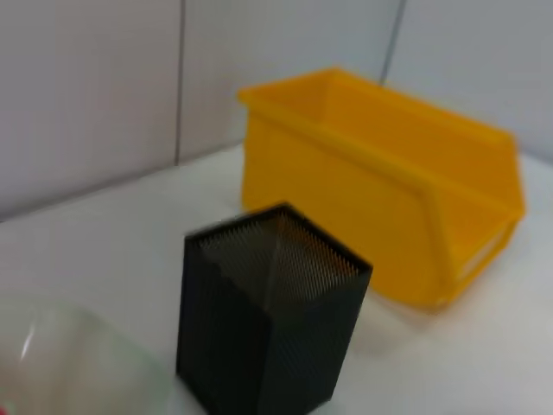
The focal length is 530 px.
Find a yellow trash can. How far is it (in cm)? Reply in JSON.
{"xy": [380, 185], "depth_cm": 37.8}
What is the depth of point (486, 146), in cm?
44.5
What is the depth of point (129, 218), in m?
0.464
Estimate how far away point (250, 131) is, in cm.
44.9
